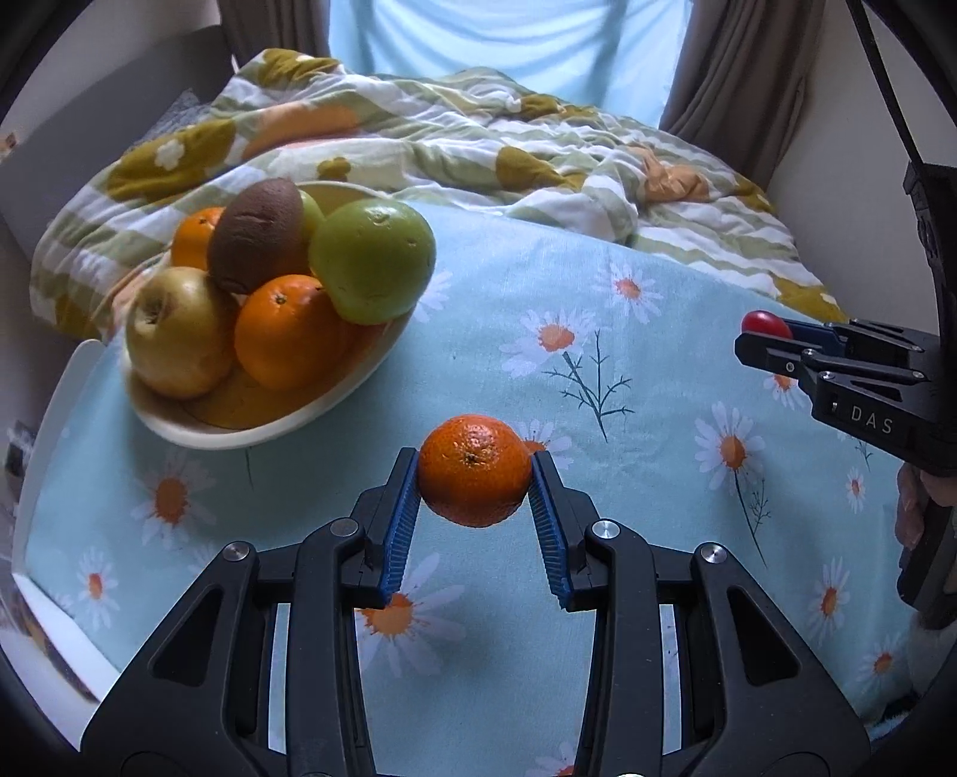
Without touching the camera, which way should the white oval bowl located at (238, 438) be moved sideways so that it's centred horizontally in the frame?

right

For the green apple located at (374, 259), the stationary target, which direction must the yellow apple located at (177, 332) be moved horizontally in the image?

right

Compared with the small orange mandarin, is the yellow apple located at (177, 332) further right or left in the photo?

left

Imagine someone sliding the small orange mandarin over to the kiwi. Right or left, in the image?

left

